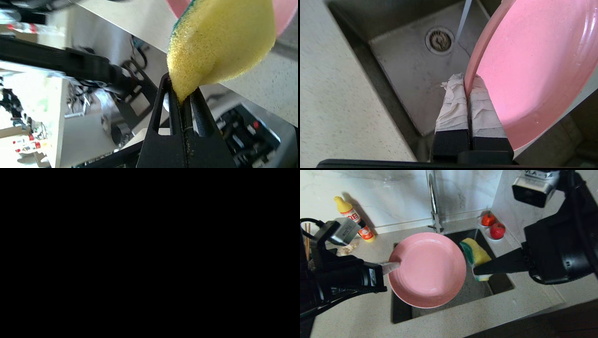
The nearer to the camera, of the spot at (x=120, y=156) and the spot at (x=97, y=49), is the spot at (x=120, y=156).
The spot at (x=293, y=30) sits 461mm from the camera.
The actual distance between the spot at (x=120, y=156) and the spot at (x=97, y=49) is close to 2395mm.
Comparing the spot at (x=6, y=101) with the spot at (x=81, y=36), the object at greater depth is the spot at (x=81, y=36).
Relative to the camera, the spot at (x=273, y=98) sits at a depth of 335mm.
